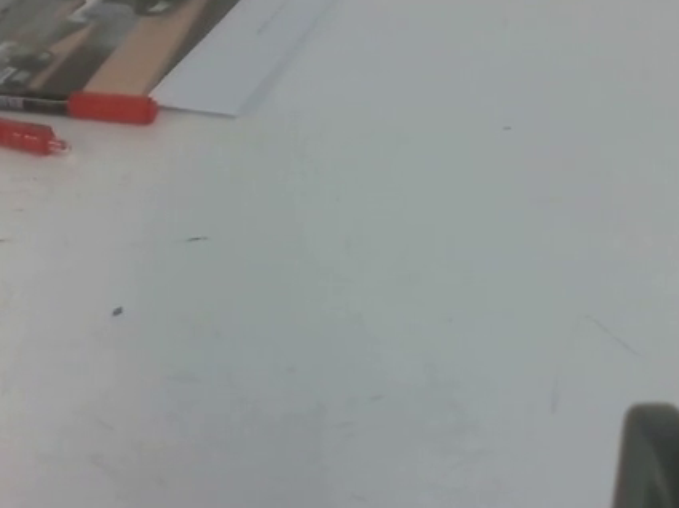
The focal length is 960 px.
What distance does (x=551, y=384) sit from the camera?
309mm

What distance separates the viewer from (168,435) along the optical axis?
30.0 centimetres

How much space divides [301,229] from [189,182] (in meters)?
0.061

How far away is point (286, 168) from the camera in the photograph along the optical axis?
1.371 ft

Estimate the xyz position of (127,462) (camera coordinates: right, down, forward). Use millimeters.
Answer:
(-65, 64, 292)

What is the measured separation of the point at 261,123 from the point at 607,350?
7.93 inches

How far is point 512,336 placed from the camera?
32.8 centimetres

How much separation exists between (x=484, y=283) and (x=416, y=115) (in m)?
0.122

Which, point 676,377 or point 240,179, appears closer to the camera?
point 676,377

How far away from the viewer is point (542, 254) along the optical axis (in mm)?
362

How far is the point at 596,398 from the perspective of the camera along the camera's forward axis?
30.4cm

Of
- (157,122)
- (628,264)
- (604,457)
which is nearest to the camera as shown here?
(604,457)

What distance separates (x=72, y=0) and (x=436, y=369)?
0.367 m

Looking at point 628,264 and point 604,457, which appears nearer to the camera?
point 604,457

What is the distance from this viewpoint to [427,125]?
43.9 centimetres

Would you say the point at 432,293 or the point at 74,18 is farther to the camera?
the point at 74,18

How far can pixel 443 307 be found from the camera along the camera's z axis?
34.1cm

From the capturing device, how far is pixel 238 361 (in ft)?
1.065

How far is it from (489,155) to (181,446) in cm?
19.5

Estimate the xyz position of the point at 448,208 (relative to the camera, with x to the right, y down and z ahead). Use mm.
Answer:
(43, -18, 388)

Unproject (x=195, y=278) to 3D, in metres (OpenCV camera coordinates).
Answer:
(-0.054, 0.009, 0.361)

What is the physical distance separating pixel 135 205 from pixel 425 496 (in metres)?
0.190

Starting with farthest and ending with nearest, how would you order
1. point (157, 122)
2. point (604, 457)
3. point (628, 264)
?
point (157, 122) → point (628, 264) → point (604, 457)
